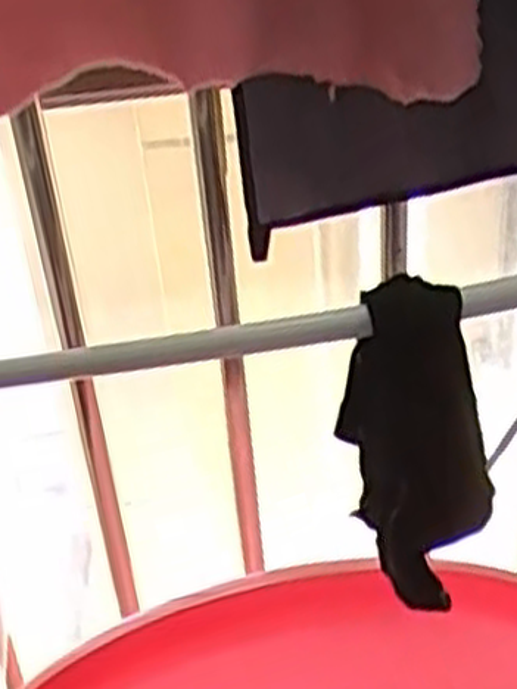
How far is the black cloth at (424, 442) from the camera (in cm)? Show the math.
Opposite edges: (385, 280), (441, 612)
True size ≈ 18.2 cm
Size in the image = √((441 − 385)² + (612 − 280)²) = 337 px
Focal length ≈ 1100 px
Distance from the camera = focal length × true size ÷ size in the image = 1100 × 18.2 ÷ 337 = 59.4 cm
